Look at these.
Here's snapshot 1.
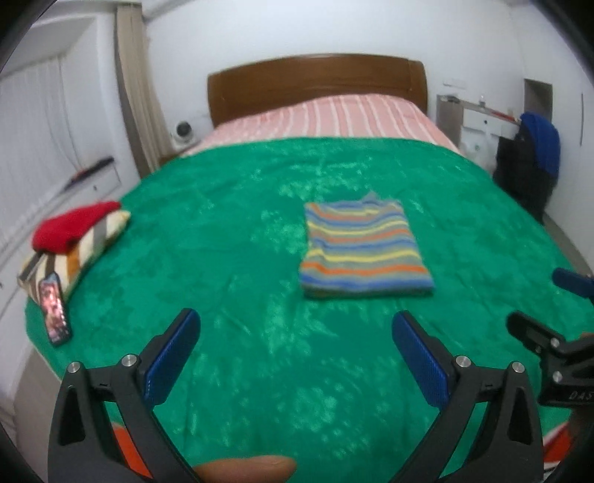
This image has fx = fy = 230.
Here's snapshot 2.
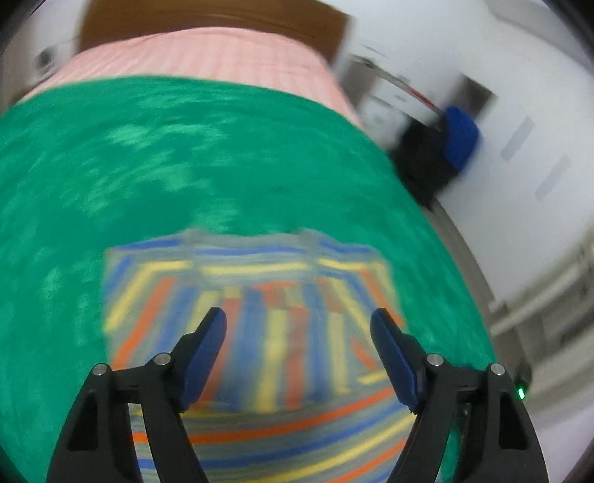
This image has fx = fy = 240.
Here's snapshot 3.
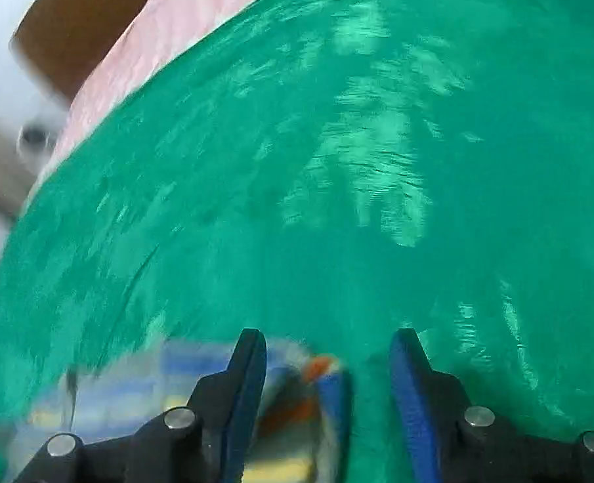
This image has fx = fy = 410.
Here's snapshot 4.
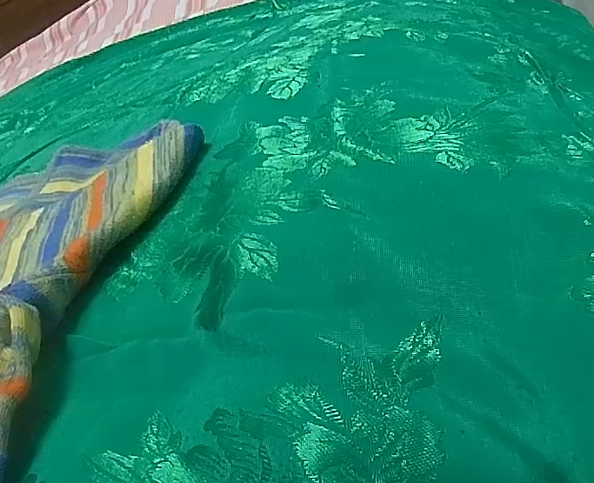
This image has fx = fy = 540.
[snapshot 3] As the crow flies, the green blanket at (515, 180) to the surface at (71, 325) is 0.478 m.
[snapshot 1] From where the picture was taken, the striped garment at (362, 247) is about 0.386 m away.
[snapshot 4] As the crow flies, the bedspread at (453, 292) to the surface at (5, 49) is 2.341 m.
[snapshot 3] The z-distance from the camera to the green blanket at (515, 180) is 0.194 m.
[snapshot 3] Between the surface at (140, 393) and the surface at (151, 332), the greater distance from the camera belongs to the surface at (151, 332).
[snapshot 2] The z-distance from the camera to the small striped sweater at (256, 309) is 0.259 m.
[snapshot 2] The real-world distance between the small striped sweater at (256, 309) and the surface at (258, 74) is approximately 1.197 m.
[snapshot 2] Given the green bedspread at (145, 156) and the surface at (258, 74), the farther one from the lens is the surface at (258, 74).
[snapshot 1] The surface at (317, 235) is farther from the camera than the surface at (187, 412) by 0.216 m.
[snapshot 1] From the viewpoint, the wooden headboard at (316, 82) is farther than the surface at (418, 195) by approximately 1.052 m.
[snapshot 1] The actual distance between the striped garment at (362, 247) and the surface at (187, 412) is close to 0.367 m.
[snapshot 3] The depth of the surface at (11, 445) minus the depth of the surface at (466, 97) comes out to 0.128 m.
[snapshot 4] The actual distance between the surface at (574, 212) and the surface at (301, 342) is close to 0.122 m.
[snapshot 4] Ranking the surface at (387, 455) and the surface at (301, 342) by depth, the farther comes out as the surface at (301, 342).
